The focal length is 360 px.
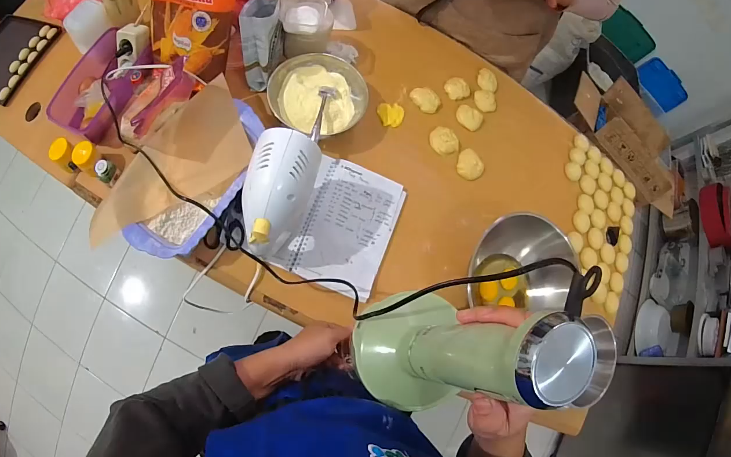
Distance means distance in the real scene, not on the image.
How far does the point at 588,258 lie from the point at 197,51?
2.953 ft

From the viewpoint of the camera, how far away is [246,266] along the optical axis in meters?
0.539

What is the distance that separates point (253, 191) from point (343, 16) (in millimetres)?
535

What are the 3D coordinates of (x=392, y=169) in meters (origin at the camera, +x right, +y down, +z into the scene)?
(0.050, -0.108, 0.642)

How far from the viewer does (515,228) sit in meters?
0.564

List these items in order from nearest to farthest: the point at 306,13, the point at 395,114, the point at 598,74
1. the point at 306,13
2. the point at 395,114
3. the point at 598,74

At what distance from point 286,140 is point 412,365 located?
28.1 cm

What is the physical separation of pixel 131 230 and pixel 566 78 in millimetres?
2547

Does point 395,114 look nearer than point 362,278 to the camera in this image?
No

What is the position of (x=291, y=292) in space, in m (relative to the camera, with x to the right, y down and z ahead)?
(-0.116, 0.100, 0.548)

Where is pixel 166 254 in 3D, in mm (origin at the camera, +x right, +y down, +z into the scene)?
(-283, 33, 450)

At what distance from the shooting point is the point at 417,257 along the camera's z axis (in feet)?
2.029

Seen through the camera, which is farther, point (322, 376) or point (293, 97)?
point (293, 97)

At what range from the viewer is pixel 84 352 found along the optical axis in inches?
37.91

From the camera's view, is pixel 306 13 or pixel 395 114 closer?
pixel 306 13

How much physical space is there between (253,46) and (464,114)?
0.435m

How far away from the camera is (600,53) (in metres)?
2.014

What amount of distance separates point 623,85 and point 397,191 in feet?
3.093

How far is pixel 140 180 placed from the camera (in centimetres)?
46.7

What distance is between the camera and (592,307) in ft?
2.286

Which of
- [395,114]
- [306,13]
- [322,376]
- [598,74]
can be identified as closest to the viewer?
[322,376]

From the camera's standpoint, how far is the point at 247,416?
0.330m

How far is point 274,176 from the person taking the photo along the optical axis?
0.398 m
